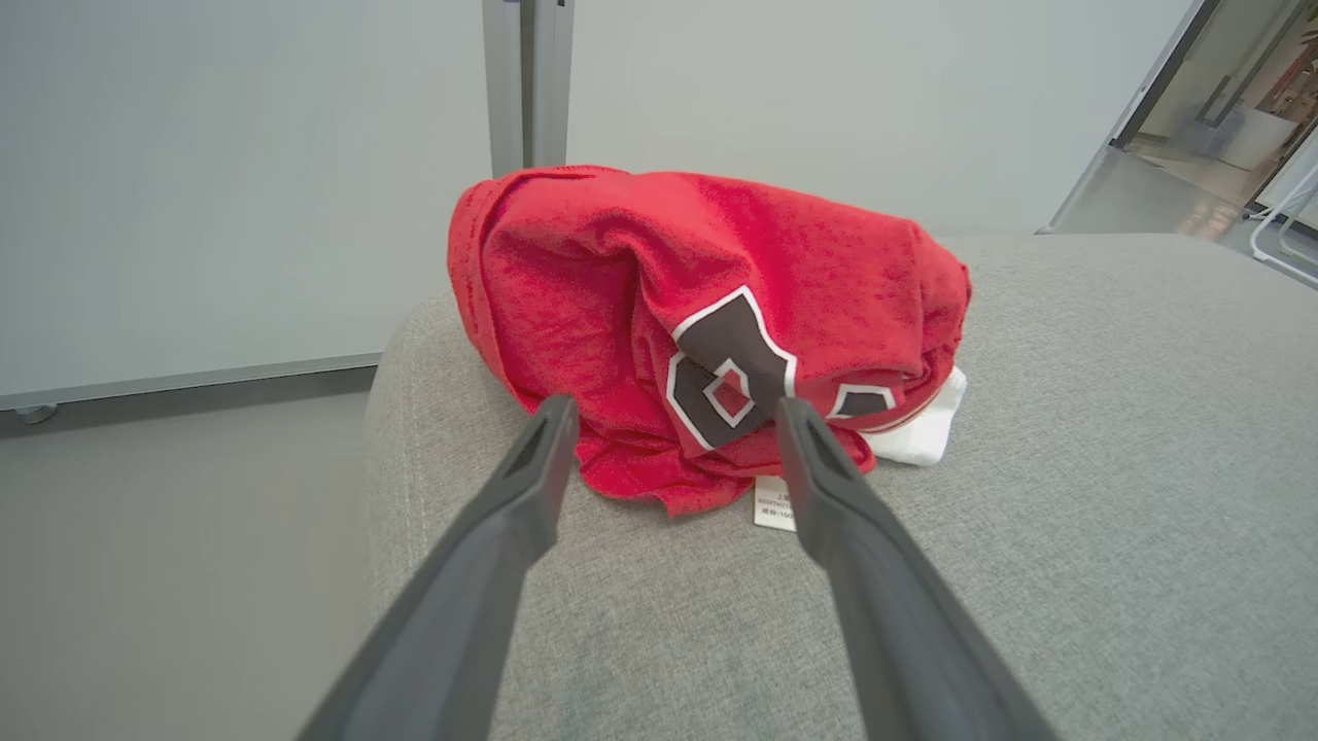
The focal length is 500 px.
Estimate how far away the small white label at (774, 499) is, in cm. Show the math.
True size ≈ 2.1 cm
Endpoints: (774, 477), (774, 529)
Size in pixels = 529 - 477 = 52 px
Distance = focal length × true size / size in pixels = 500 × 2.1 / 52 = 20.2 cm
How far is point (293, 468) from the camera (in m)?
0.53
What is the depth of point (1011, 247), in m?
0.43
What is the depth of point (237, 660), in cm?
39.2
